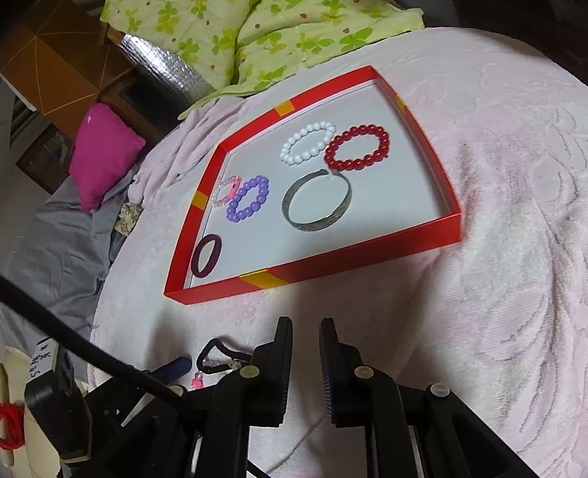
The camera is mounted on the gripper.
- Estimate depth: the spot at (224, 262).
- 24.0 cm
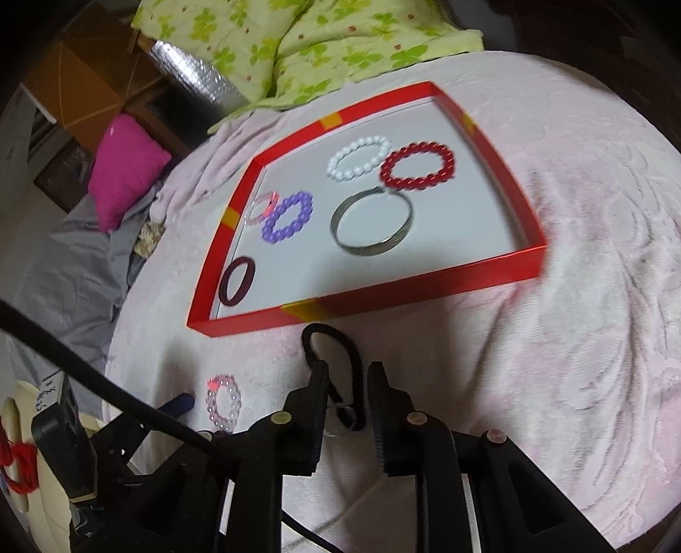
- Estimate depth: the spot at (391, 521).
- 10.2 cm
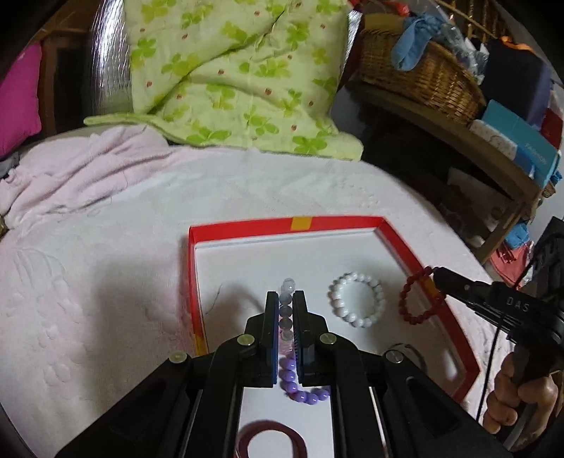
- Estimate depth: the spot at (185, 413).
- 4.2 cm
